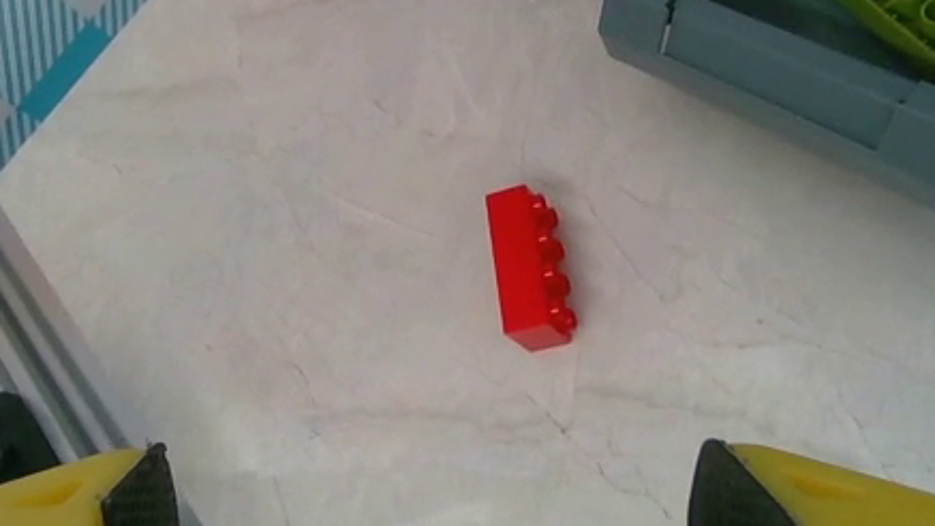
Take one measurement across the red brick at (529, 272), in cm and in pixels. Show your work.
True size ≈ 7.0 cm
Edges: (515, 185), (543, 349)
Apparent size = sqrt((543 - 515)^2 + (349 - 185)^2) = 166 px
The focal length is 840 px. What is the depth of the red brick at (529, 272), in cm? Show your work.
Depth = focal length * true size / apparent size = 840 * 7.0 / 166 = 35.4 cm
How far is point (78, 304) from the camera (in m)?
0.498
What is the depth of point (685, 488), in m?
0.313
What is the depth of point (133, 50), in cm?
57.7
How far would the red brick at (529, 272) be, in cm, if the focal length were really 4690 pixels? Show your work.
Depth = focal length * true size / apparent size = 4690 * 7.0 / 166 = 197.8 cm
